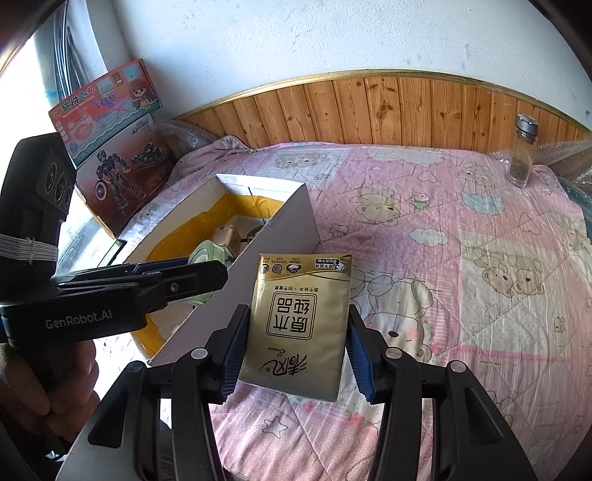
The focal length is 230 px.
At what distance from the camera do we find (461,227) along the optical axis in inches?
12.99

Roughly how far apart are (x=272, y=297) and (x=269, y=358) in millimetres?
31

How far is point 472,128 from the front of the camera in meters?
0.423

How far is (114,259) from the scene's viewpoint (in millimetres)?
583

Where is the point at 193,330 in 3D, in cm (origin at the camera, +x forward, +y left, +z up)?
(21.3, 10.8, -8.5)

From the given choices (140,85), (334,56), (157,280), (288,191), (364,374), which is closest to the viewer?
(364,374)

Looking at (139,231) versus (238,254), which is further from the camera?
(139,231)

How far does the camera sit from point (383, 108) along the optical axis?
51.5cm

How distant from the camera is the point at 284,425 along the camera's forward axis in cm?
21.2

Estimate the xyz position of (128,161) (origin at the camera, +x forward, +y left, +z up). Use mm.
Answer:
(672, 664, 355)

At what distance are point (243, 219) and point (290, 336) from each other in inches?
16.31

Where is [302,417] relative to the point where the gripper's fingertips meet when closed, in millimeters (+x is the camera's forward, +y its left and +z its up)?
(86, -7, -160)

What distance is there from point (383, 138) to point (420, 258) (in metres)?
0.444

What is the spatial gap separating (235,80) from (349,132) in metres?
0.426

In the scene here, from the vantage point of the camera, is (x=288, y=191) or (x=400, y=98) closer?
(x=288, y=191)

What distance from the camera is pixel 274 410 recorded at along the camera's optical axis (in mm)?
228

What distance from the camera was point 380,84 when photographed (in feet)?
1.513

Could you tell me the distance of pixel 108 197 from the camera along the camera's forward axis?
62.2 centimetres

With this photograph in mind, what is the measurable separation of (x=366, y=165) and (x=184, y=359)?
22.56 inches

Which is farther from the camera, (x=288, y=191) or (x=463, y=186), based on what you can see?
(x=463, y=186)

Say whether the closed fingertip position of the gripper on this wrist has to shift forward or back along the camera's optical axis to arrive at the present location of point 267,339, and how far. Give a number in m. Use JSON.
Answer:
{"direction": "back", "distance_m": 0.027}

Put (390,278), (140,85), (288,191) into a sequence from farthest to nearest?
(140,85) → (288,191) → (390,278)

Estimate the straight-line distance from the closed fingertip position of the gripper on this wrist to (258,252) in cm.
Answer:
14.7

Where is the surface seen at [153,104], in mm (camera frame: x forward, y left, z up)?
(702, 627, 647)

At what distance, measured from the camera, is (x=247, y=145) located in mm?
796

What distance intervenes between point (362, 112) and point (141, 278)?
2.205 ft

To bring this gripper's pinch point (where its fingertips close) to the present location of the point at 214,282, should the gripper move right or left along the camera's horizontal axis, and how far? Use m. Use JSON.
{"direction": "left", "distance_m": 0.050}
